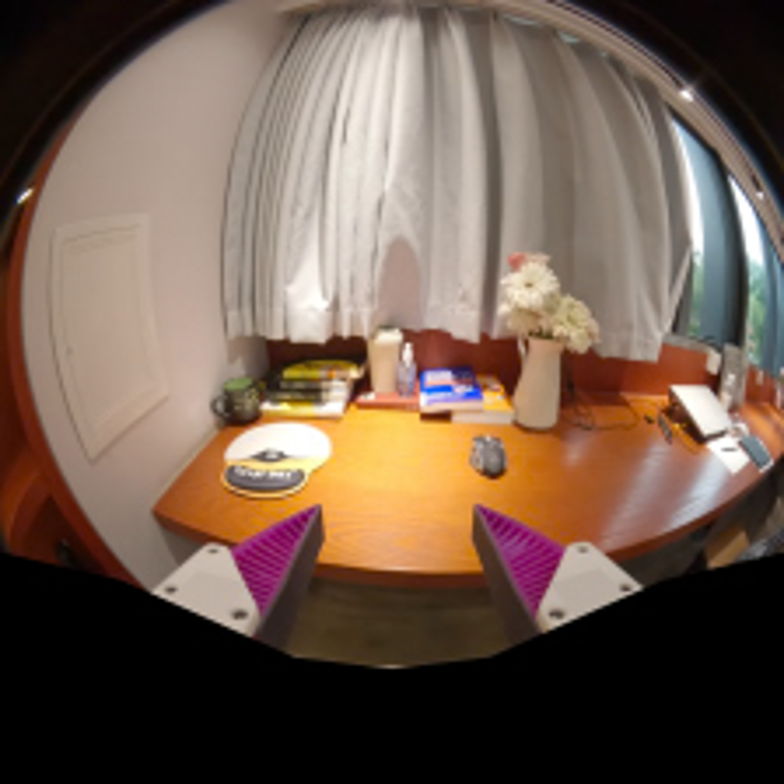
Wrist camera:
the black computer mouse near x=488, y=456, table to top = 4 centimeters.
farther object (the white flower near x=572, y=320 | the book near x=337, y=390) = The book.
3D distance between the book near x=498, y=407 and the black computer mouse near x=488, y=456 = 19 centimeters.
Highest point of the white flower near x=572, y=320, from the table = 30 centimeters.
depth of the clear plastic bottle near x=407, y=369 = 74 centimeters.
